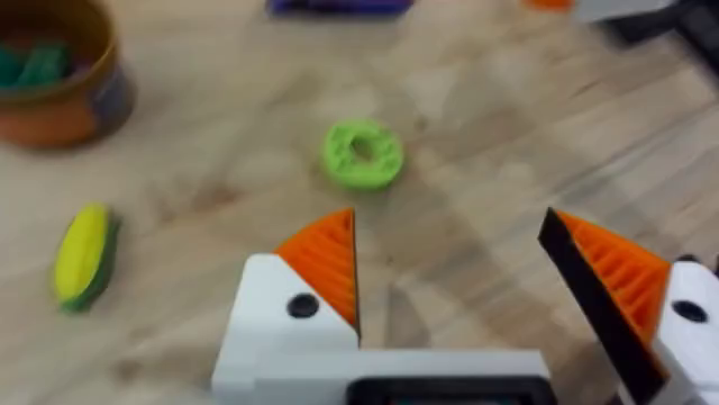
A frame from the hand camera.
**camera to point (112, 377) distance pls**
Maybe 33.5 cm.

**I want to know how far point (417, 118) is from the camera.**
Around 54.8 cm.

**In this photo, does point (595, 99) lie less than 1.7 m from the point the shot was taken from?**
Yes

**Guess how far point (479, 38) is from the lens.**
Roughly 66.7 cm from the viewpoint.

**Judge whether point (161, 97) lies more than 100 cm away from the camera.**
No

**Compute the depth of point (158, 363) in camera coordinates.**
I'd say 34.8 cm.

